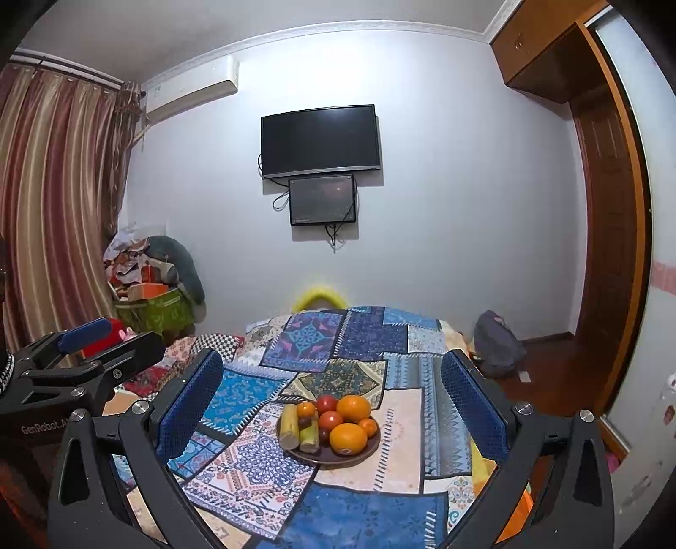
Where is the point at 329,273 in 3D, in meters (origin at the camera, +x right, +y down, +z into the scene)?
(-0.005, -0.046, 1.627)

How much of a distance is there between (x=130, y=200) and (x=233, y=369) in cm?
197.8

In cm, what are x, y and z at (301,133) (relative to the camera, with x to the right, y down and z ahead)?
(-17.1, -88.5, 139.5)

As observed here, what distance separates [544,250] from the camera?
1408 mm

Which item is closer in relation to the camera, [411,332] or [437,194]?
[411,332]

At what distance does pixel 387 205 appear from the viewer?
1498 mm

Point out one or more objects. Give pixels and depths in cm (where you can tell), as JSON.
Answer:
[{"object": "dark wooden plate", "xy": [366, 452], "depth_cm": 36.7}, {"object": "patchwork cloth", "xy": [372, 515]}, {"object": "dark bag", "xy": [494, 346], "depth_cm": 134.7}]

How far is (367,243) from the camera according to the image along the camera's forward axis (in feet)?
5.122

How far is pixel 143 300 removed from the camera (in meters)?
1.308

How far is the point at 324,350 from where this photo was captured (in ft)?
2.426

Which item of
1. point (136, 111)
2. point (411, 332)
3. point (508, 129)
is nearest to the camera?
point (411, 332)

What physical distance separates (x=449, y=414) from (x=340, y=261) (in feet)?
4.163

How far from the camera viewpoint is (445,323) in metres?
0.868

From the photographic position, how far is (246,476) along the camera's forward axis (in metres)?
0.307

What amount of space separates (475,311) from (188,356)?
172.1 centimetres

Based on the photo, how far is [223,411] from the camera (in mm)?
476

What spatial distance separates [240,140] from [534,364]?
8.368 feet
